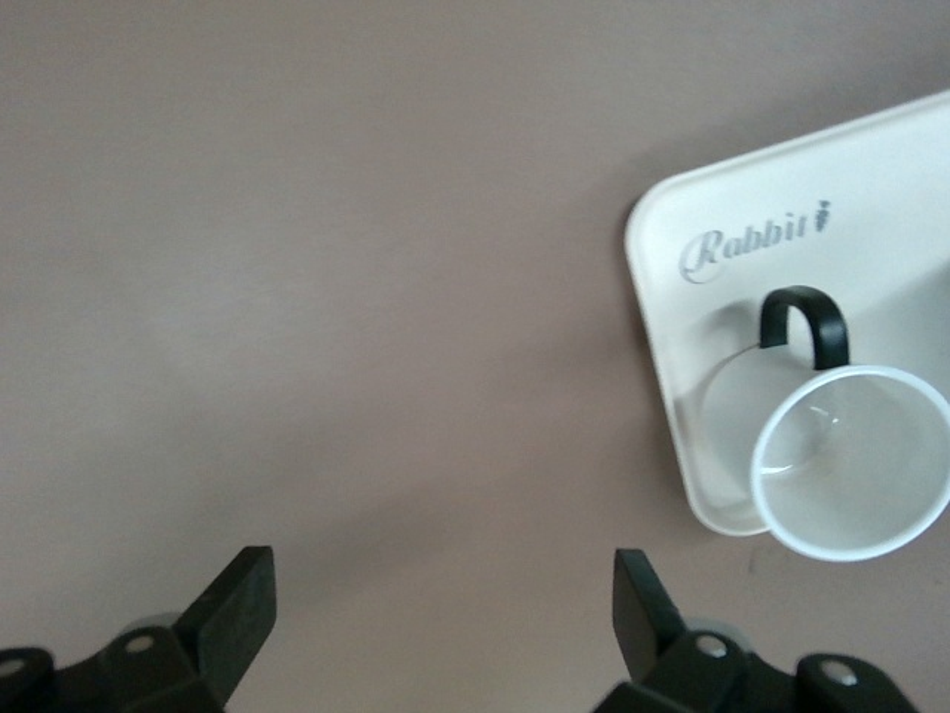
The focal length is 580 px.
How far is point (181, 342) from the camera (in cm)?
34.8
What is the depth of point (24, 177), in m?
0.330
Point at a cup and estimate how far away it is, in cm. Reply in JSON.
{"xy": [836, 444], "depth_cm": 34.3}
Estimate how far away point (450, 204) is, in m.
0.327
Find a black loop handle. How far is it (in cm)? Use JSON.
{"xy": [826, 320], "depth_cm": 26.5}
